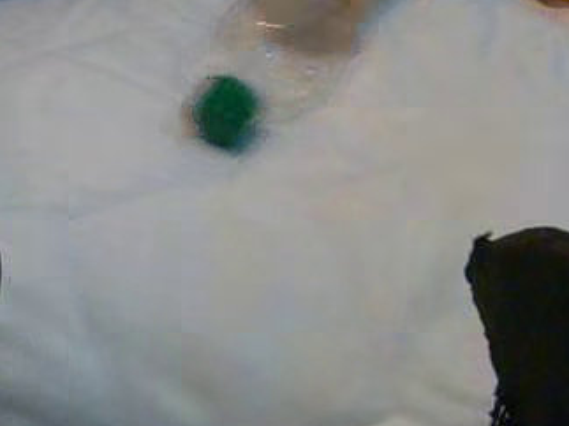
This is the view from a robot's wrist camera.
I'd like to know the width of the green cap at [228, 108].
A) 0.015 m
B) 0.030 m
B
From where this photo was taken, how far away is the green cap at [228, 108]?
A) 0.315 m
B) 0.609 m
A
